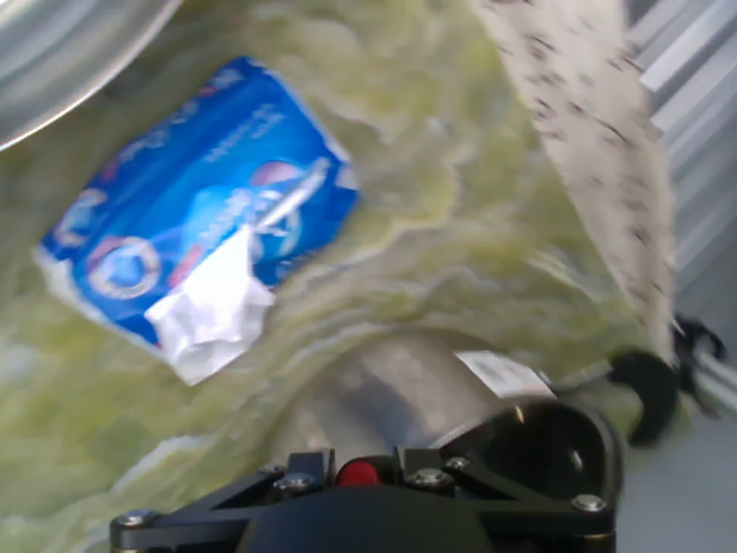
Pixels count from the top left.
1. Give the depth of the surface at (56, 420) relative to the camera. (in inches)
Somewhere near 15.9 inches.
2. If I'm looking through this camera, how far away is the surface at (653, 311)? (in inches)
The surface at (653, 311) sits about 20.2 inches away.
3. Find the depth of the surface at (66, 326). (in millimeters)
Approximately 379 millimeters.
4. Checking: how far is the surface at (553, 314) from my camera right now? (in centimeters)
That's 48.5 centimeters.
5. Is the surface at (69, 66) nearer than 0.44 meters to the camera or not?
yes
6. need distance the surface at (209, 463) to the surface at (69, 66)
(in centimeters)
roughly 28.9 centimeters
